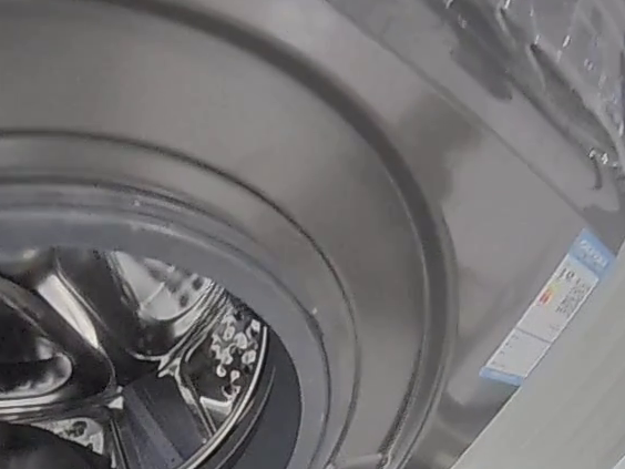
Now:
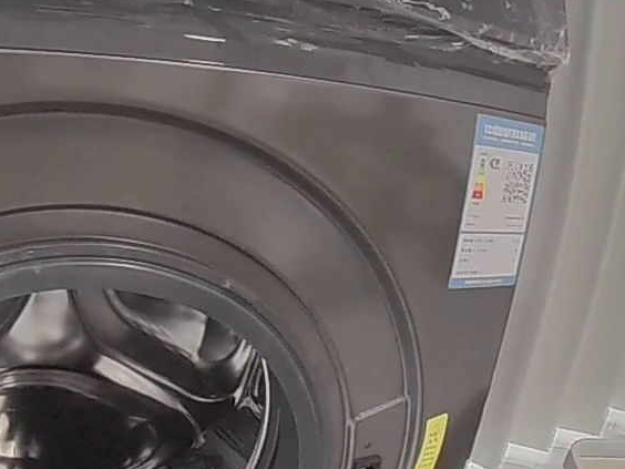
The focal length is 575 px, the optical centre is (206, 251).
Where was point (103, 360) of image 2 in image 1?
[51, 281]
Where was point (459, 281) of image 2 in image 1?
[489, 369]
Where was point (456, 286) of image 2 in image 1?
[484, 374]
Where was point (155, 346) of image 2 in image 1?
[110, 281]
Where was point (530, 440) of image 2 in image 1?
out of view
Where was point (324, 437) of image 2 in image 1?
out of view
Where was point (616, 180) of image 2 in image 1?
hidden
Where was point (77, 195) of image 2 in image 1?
[214, 154]
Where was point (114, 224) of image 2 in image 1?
[235, 202]
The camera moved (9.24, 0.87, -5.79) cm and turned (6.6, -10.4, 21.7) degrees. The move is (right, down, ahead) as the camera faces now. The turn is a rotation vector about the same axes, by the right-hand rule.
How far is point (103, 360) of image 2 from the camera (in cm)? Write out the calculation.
Match in image 1: (51, 281)
Lens distortion: small
With the camera's turn undone = (51, 281) rotated by (-6.6, 10.4, -21.7) degrees = (189, 380)
Shift in x = 189 - 103 = 86 px
Pixels from centre = 189 - 206 = -17 px
Depth = (focal length × move right - pixels from centre × move ahead) / shift = (575 × 9.24 - (-17) × (-5.79)) / 86 = (5313 - 98.43) / 86 = 5214.57 / 86 = 60.6 cm
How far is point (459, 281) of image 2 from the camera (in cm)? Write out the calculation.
Match in image 1: (489, 369)
Lens distortion: too large to triangulate
Depth by eye ≈ 34.6 cm
